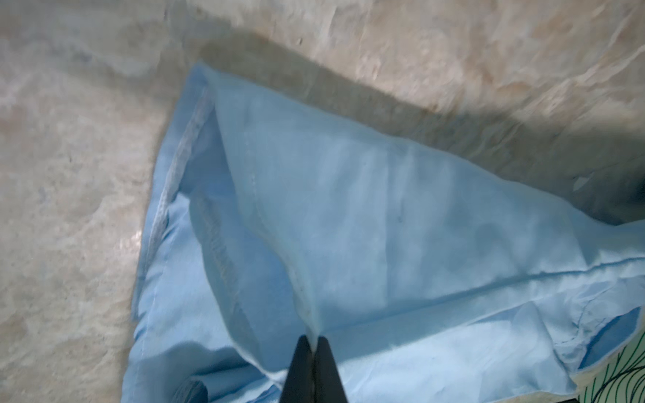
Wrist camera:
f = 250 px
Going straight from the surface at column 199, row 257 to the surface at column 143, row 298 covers 3.8 cm.
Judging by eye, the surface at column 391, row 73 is 14.3 cm from the camera.
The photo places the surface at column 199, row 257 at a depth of 13.8 cm.
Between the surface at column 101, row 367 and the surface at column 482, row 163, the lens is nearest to the surface at column 101, row 367.
